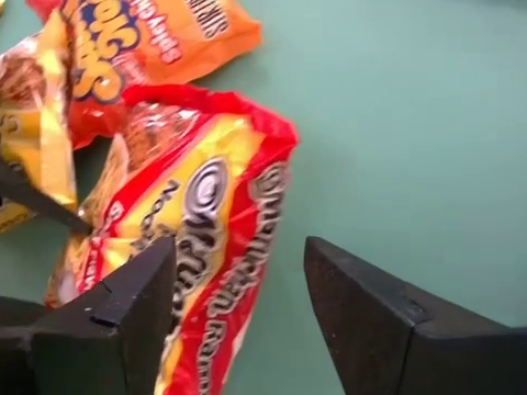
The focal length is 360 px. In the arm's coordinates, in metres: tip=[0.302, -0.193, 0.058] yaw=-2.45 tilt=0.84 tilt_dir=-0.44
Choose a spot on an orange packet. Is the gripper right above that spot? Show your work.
Orange packet: pixel (149, 44)
Spot straight below the gripper: (295, 285)
Gap right in the image ≈ -0.058 m
Gap up in the image ≈ 0.125 m
Image right, in the arm's axes = (cos(yaw), sin(yaw)) = (cos(-2.45), sin(-2.45)) = (-0.770, -0.638)
Image up, in the arm's axes = (-sin(yaw), cos(yaw)) = (0.638, -0.770)
Move = gap right × image right + gap up × image up = -0.058 × (-0.770, -0.638) + 0.125 × (0.638, -0.770) = (0.124, -0.059) m
Target = tip + move = (0.302, -0.193) + (0.124, -0.059) = (0.426, -0.252) m
Distance to move = √(0.124² + (-0.059)²) = 0.137 m
Lined up (within 0.02 m)? 0.137 ≥ 0.02, so no
